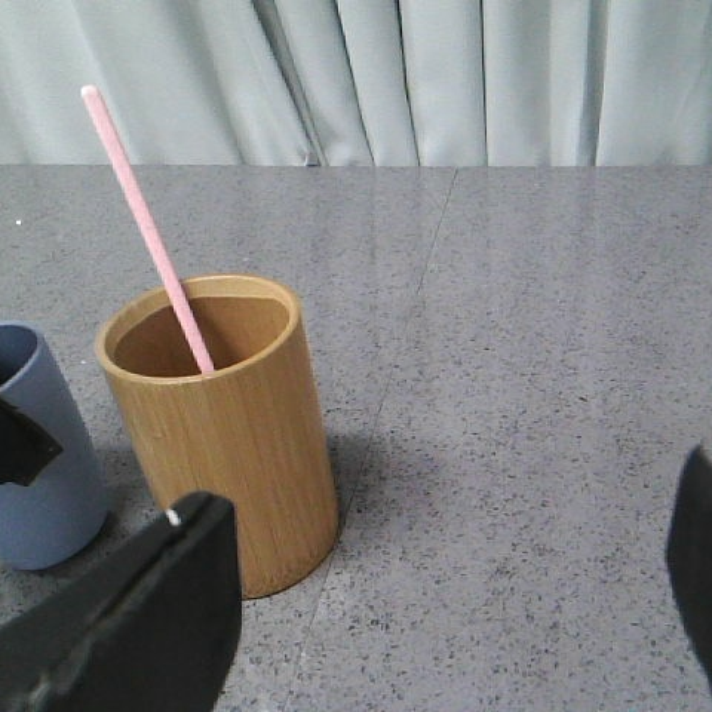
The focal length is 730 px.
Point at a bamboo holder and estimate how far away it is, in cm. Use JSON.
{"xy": [232, 432], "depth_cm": 28.9}
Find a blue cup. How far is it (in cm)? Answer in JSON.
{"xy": [42, 519], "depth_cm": 33.9}
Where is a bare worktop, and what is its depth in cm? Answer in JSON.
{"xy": [631, 328], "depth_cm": 50.4}
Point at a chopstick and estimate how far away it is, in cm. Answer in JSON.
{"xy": [146, 227], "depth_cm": 31.7}
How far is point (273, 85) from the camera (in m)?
0.72
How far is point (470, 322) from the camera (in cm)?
52.1
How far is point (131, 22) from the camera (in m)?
0.72
